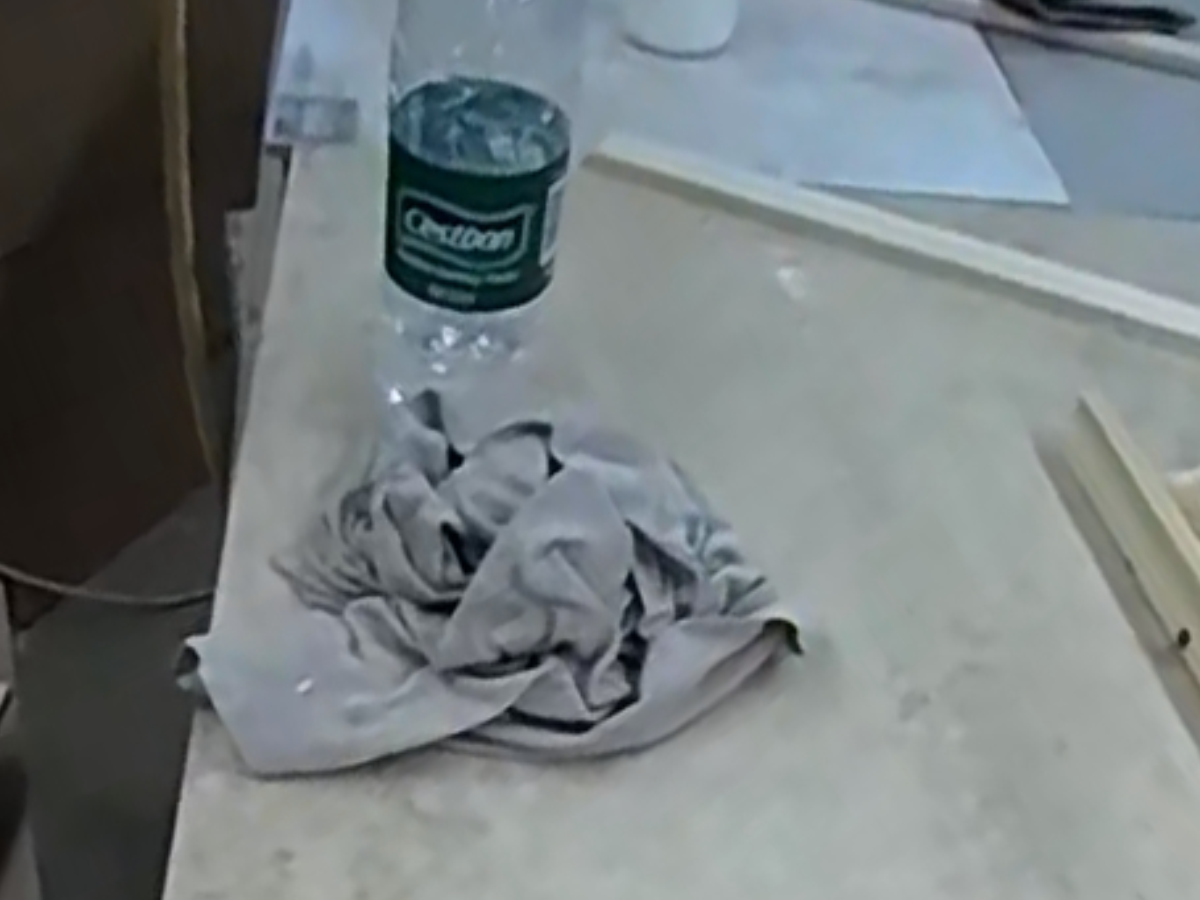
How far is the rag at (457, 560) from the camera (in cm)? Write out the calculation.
Opposite edges: (186, 645), (801, 645)
Actual size ≈ 20.6 cm
Apparent size = 801 - 186 = 615 px
Focal length ≈ 1530 px
Depth = focal length * actual size / apparent size = 1530 * 20.6 / 615 = 51.2 cm
